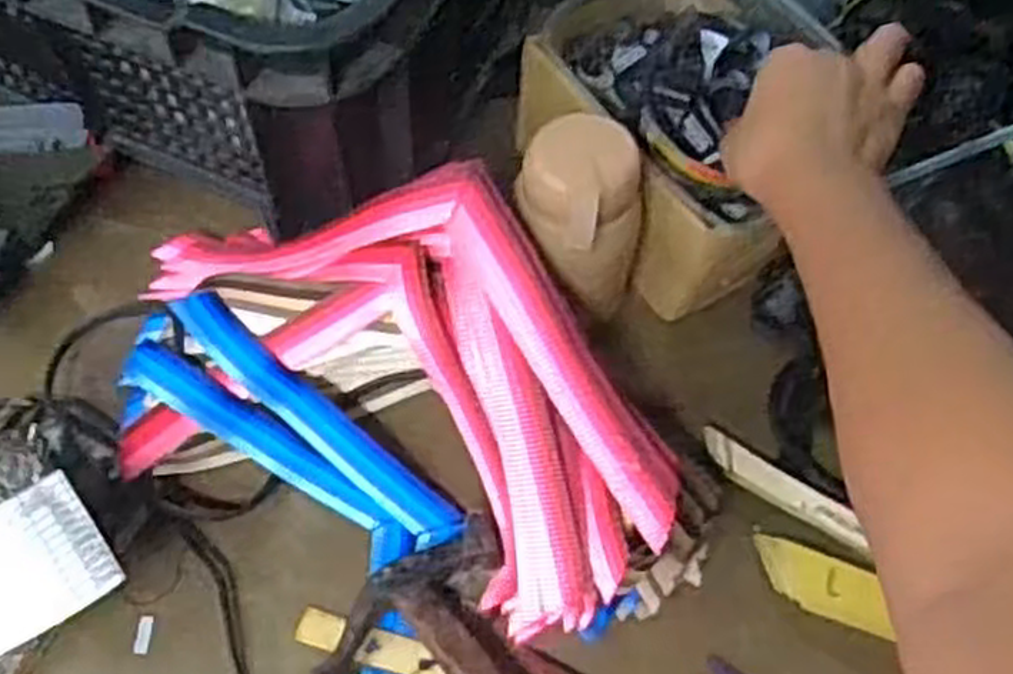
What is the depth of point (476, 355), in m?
0.50
